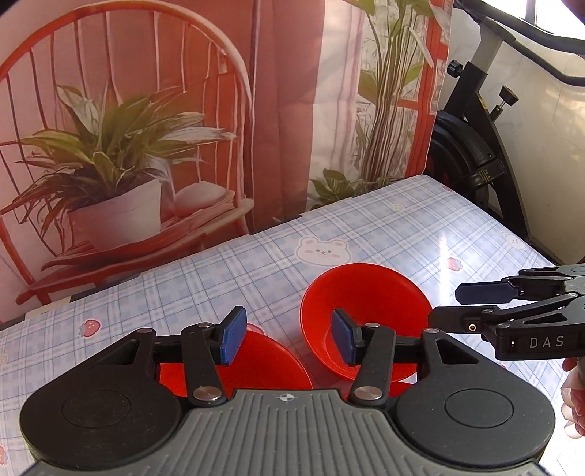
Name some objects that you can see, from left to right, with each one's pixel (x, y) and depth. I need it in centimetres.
red bowl: [260, 362], 19.6 cm
red bowl: [368, 292], 24.7 cm
black exercise bike: [467, 154], 61.3 cm

